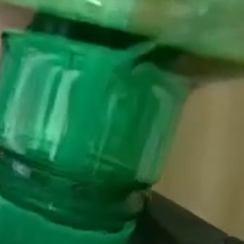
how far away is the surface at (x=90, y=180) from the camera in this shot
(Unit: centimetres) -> 7.8
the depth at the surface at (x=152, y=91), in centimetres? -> 8.1
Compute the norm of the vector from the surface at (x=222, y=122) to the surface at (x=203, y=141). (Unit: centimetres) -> 1.3
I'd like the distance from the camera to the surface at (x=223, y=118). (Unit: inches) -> 10.5
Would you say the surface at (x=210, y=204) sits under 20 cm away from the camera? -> no
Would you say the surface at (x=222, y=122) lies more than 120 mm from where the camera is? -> yes
